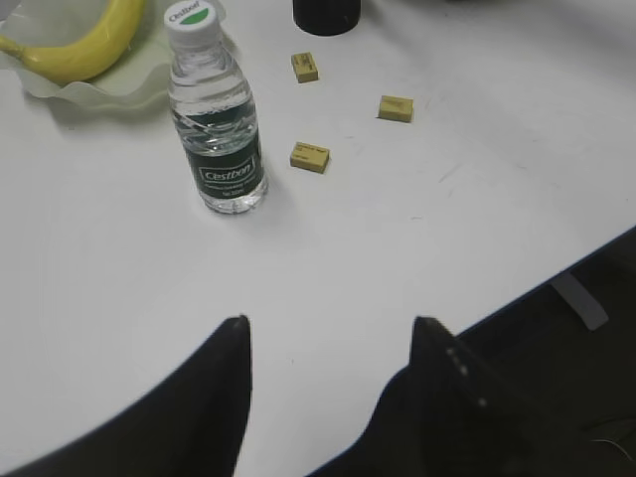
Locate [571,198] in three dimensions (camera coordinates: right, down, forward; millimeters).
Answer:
(217, -19, 421)

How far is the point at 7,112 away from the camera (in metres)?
0.485

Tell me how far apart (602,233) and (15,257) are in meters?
0.473

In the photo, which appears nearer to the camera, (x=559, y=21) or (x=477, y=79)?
(x=477, y=79)

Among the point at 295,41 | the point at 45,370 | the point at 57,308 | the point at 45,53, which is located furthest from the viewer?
the point at 295,41

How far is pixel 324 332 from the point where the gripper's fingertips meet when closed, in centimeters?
24.1

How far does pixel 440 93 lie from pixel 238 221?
24.4 centimetres

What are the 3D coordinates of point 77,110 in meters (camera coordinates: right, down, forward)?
(-0.237, -0.108, 0.485)

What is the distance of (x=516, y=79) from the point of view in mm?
504

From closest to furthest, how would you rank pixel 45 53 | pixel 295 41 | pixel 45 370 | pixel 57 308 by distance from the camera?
pixel 45 370
pixel 57 308
pixel 45 53
pixel 295 41

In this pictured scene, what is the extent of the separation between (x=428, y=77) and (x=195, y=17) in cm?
29.1

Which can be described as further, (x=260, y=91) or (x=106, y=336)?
(x=260, y=91)

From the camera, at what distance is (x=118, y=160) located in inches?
17.67

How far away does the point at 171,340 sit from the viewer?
13.92 inches

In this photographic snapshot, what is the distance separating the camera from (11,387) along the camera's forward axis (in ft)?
1.103

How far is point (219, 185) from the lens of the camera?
1.240ft

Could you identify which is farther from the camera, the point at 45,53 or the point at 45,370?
the point at 45,53

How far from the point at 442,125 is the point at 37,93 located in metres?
0.369

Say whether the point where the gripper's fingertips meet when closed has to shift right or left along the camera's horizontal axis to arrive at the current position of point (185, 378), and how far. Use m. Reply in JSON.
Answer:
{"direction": "left", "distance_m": 0.027}

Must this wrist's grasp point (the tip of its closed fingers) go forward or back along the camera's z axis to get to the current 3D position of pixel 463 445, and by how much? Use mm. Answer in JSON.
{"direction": "back", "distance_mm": 40}

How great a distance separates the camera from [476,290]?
374 millimetres

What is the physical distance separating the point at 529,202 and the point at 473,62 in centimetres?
18.3

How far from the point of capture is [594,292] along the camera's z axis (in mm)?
1145

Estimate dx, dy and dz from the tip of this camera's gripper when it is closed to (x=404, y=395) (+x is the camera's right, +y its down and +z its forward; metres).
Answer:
(0.056, 0.083, 0.213)

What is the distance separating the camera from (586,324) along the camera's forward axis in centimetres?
108.5

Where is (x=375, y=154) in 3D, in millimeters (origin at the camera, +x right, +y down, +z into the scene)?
(53, -61, 451)

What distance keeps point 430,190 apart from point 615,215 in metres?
0.152
